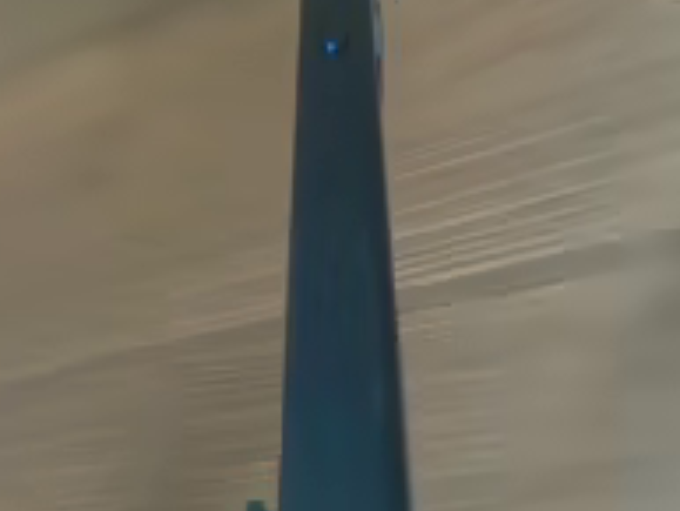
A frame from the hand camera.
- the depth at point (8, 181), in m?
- 0.600 metres
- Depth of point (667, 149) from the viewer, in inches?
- 15.2 inches
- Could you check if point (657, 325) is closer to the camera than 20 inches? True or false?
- true
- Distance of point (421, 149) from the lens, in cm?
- 44.7 centimetres
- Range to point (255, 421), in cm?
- 47.0 centimetres
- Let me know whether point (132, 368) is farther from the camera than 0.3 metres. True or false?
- true
